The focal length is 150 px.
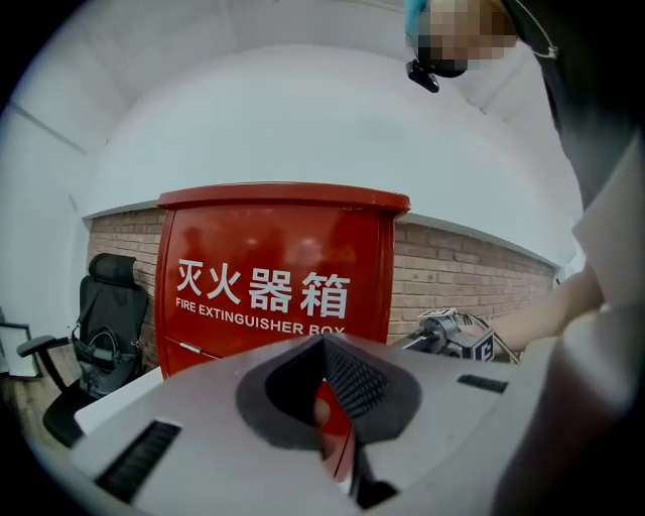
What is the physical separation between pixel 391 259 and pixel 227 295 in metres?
0.189

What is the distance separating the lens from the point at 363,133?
1.718 ft

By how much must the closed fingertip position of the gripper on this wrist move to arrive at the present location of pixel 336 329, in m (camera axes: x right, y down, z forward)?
(0.006, 0.020, 0.041)

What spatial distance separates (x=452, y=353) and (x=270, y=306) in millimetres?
267

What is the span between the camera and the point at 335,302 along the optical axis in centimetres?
15.2

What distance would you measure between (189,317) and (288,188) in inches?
8.10

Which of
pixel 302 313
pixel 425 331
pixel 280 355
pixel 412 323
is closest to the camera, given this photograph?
pixel 280 355

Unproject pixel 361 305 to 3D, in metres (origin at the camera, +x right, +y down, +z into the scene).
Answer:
(0.041, 0.049, 0.152)

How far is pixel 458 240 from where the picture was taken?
2.188 ft

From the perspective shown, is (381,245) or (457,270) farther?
(457,270)

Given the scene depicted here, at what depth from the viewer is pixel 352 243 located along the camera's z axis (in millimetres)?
156

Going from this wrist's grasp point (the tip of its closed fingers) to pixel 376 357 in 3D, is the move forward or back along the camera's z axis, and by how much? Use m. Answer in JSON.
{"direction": "back", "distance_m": 0.040}

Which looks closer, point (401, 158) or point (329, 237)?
point (329, 237)

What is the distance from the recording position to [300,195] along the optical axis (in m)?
0.155

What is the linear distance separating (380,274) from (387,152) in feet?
2.032

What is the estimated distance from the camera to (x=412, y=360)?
0.065m

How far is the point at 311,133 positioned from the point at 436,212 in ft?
1.962

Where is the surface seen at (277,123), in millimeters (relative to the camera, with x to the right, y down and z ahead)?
(-191, -581, 509)

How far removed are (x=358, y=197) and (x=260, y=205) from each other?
0.110m

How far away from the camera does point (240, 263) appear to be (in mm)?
157

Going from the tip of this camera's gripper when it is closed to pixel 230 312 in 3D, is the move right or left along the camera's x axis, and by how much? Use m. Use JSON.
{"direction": "left", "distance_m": 0.113}

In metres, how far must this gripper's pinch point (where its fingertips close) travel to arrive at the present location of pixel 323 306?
0.043

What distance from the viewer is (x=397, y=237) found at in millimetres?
643

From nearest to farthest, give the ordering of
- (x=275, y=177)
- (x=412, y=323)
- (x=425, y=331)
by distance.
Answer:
(x=425, y=331)
(x=275, y=177)
(x=412, y=323)

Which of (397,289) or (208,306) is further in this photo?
(397,289)

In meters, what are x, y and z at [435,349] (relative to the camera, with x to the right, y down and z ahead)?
(0.195, 0.155, 0.203)

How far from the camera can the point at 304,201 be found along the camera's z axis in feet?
0.514
